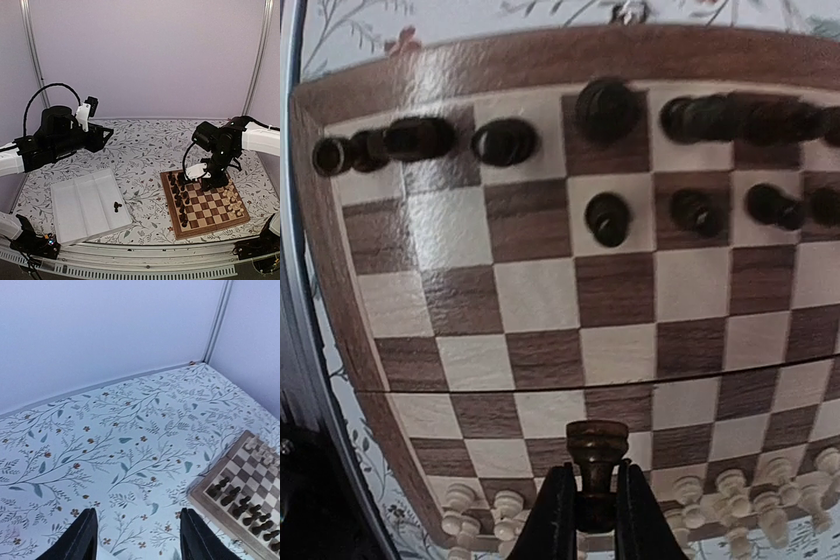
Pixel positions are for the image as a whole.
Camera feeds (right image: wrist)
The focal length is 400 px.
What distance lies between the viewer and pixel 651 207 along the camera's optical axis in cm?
13.9

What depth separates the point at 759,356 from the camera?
159mm

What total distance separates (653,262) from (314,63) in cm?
18.0

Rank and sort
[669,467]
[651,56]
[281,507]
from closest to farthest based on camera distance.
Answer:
[651,56], [669,467], [281,507]

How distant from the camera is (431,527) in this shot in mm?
217

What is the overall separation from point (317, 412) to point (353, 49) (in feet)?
0.695

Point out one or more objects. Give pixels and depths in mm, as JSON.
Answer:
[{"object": "board", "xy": [617, 285], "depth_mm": 151}, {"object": "dark chessman", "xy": [598, 449], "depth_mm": 92}]

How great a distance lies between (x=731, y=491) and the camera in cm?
17.7

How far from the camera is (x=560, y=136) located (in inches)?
5.22

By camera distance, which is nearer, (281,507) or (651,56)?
(651,56)

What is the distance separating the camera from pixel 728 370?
0.533 ft

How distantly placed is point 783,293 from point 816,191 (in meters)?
0.045

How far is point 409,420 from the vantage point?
0.180 metres

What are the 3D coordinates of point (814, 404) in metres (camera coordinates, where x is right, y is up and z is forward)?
(0.130, -0.065, 0.169)

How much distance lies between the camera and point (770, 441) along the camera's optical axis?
0.179 metres

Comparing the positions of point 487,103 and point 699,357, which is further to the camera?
point 699,357

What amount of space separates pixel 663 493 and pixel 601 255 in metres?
0.141

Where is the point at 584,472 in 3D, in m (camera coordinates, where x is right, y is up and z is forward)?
(0.005, -0.045, 0.086)
